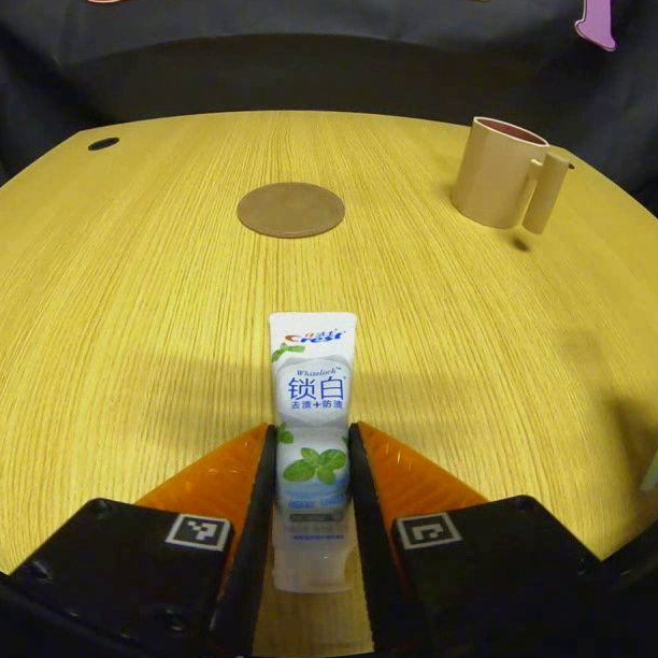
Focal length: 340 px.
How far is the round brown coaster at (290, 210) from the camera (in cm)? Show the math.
Real size ≈ 9.3 cm
Edge pixels: (237, 210), (344, 210)
Apparent size = 344 − 237 = 107 px
Distance from the camera = focal length × real size ÷ apparent size = 340 × 9.3 ÷ 107 = 29.6 cm
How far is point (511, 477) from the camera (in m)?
0.125
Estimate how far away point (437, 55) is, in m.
0.435
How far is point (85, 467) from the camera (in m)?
0.119
